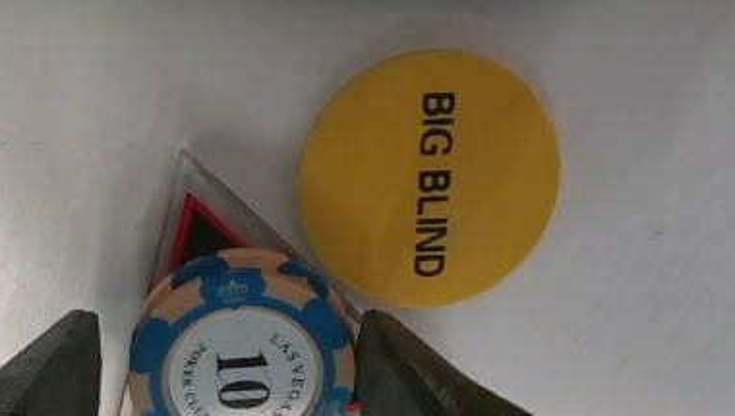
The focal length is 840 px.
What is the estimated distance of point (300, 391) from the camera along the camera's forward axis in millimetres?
141

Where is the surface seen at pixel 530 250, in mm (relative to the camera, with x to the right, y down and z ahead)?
(30, 8, 163)

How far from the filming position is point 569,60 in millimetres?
157

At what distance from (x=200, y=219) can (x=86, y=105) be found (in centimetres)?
2.8

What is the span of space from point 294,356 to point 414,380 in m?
0.035

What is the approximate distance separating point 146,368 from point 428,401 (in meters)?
0.055

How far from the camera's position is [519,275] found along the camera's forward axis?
0.550ft

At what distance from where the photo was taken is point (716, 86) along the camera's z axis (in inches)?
6.48

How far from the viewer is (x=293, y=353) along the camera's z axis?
0.455 feet

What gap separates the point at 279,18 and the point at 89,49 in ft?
0.107

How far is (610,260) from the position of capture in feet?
0.561

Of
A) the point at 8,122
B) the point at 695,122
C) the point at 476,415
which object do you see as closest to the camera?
the point at 476,415

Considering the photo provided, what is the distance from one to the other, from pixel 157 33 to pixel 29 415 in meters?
0.073

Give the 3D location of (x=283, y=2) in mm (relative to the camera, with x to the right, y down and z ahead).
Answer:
(-15, -35, 142)

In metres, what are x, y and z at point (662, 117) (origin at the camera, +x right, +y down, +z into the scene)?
(0.053, -0.017, 0.164)

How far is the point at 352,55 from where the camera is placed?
14.8cm

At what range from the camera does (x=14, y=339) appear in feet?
0.489

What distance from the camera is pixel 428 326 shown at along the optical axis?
16.7 cm

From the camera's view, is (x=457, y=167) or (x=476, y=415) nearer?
(x=476, y=415)

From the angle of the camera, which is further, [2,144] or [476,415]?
[2,144]

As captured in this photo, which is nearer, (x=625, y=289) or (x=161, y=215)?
(x=161, y=215)

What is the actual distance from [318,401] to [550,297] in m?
0.054

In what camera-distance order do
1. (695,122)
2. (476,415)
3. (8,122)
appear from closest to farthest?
1. (476,415)
2. (8,122)
3. (695,122)
